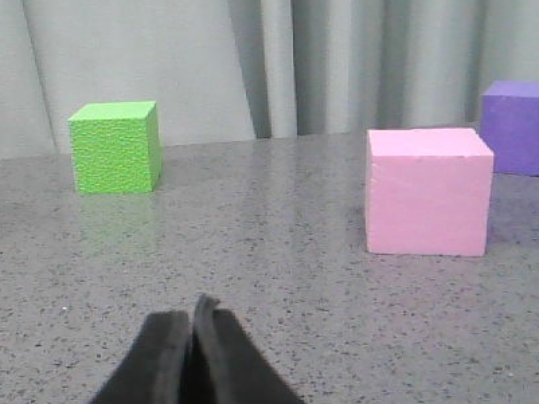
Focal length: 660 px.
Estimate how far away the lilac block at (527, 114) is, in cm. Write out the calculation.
Physical span ≈ 7.1 cm
Endpoints: (523, 173), (530, 82)
Span in the image = √((530 − 523)² + (173 − 82)²) = 91 px
Depth = focal length × physical span / span in the image = 660 × 7.1 / 91 = 51.5 cm
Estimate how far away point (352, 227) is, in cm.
42.2
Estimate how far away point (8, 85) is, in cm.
61.4
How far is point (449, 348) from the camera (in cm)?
28.8
